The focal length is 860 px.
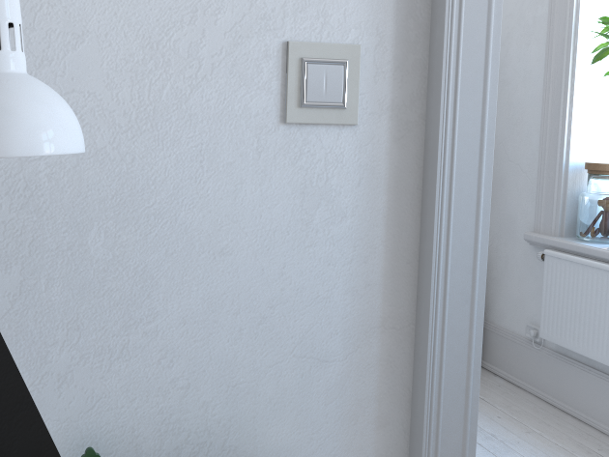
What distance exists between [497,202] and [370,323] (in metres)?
3.09

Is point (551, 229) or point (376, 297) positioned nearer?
point (376, 297)

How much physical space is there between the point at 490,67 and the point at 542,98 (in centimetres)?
272

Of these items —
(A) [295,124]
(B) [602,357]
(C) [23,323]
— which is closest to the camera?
(C) [23,323]

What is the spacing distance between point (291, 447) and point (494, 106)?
66 cm

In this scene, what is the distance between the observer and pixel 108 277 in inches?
51.6

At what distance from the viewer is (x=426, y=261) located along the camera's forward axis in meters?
1.44

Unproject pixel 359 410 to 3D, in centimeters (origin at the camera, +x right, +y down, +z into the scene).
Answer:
(9, 31, 147)

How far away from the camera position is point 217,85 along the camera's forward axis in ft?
4.36

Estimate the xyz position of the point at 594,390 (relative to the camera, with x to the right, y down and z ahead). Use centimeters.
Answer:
(119, 67, 367)

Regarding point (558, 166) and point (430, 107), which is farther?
point (558, 166)

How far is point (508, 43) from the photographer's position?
4298 millimetres

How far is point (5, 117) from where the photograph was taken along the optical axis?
0.93 m

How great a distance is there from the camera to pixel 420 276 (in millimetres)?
1467

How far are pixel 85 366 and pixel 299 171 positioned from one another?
459 mm

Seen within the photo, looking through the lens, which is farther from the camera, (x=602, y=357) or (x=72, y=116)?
(x=602, y=357)

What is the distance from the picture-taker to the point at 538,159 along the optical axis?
4.04 meters

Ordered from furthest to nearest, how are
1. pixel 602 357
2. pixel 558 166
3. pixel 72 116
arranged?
pixel 558 166 > pixel 602 357 > pixel 72 116

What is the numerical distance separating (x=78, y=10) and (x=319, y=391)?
2.38ft

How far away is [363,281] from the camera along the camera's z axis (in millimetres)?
1446

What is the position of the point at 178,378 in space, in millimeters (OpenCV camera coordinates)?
(-202, 240, 1365)

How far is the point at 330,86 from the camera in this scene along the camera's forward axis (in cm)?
137

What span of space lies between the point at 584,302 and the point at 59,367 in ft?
9.15
